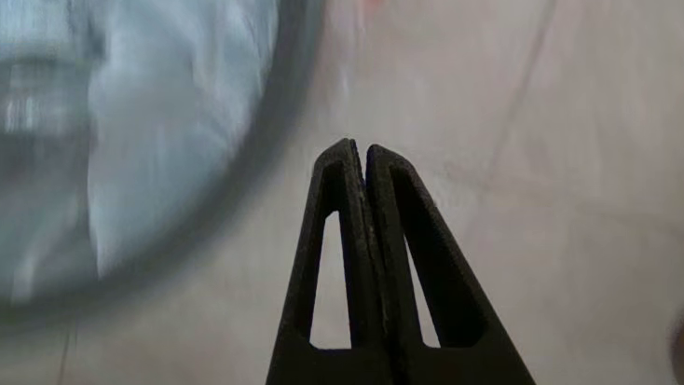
Given the spot at x=637, y=26 and the spot at x=155, y=53, return the one farther from the camera. Answer in a sentence.
Answer:
Between the spot at x=637, y=26 and the spot at x=155, y=53, the one lying at greater depth is the spot at x=637, y=26.
From the camera, how far is the spot at x=613, y=55? Answer in a sentence.
Answer:
The distance from the camera to the spot at x=613, y=55 is 47.1 cm.
distance from camera to the spot at x=239, y=161? Answer in a sentence.
Answer:
The camera sees the spot at x=239, y=161 at a depth of 19.2 cm.
I want to know how far the spot at x=182, y=81 is from the camera. Answer in a sentence.
Answer:
The depth of the spot at x=182, y=81 is 20.4 cm.
Distance from camera: which is greater, the spot at x=75, y=267 or the spot at x=423, y=131? Answer in a sentence.
Answer:
Of the spot at x=75, y=267 and the spot at x=423, y=131, the one farther from the camera is the spot at x=423, y=131.
